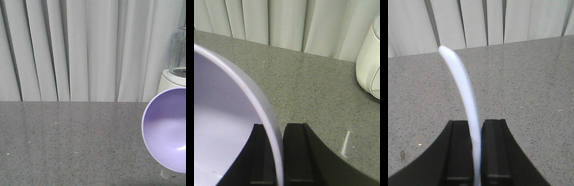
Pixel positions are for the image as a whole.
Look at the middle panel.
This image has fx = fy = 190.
Query: How much larger is the depth of pixel (315, 34) than that of pixel (347, 93)? Give it in cm. Number only.
Result: 8.6
Query: Estimate how far from the lens pixel (363, 155) is. Give it in cm. Number only.
Result: 42.9
Query: At what distance from the camera does the bowl at (202, 116) appear? Give it in cm. Number only.
Result: 15.3
Query: Pixel (233, 139) and the bowl at (202, 116): distance? Give it in cm. Number only.
Result: 3.1
Query: If I'm looking through this camera, how far away is pixel (233, 139)? Give it in cm. Number only.
Result: 15.0
